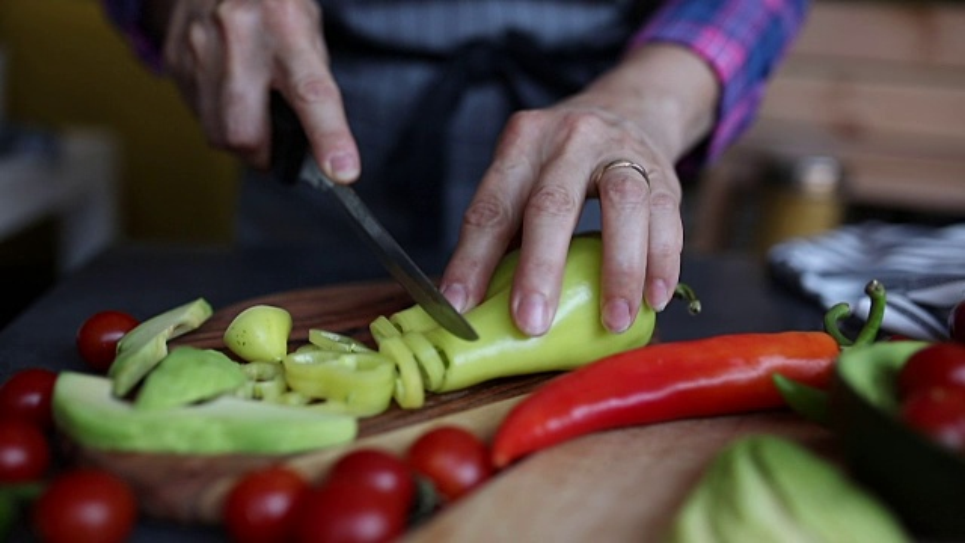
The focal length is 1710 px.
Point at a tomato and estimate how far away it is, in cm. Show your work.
Pixel: (451, 460)
Opposite edges: (410, 447), (490, 475)
Apparent span = √((490 - 410)² + (475 - 447)²) = 85 px
Physical span ≈ 3.1 cm
Distance from the camera = focal length · physical span / apparent span = 1710 · 3.1 / 85 = 62.4 cm
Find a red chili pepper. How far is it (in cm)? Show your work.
Pixel: (677, 382)
Opposite edges: (496, 433), (876, 331)
Apparent span = √((876 - 496)² + (433 - 331)²) = 393 px
Physical span ≈ 15.7 cm
Distance from the camera = focal length · physical span / apparent span = 1710 · 15.7 / 393 = 68.3 cm
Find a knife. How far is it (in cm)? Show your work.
Pixel: (359, 214)
Opposite edges: (272, 97), (468, 338)
Apparent span = √((468 - 272)² + (338 - 97)²) = 311 px
Physical span ≈ 13.6 cm
Distance from the camera = focal length · physical span / apparent span = 1710 · 13.6 / 311 = 74.8 cm
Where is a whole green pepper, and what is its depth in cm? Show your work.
Pixel: (505, 338)
Opposite edges: (394, 359), (650, 308)
Apparent span = √((650 - 394)² + (359 - 308)²) = 261 px
Physical span ≈ 11.0 cm
Distance from the camera = focal length · physical span / apparent span = 1710 · 11.0 / 261 = 72.1 cm
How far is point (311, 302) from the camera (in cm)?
82.3
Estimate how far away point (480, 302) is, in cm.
74.3
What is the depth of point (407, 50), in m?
1.00
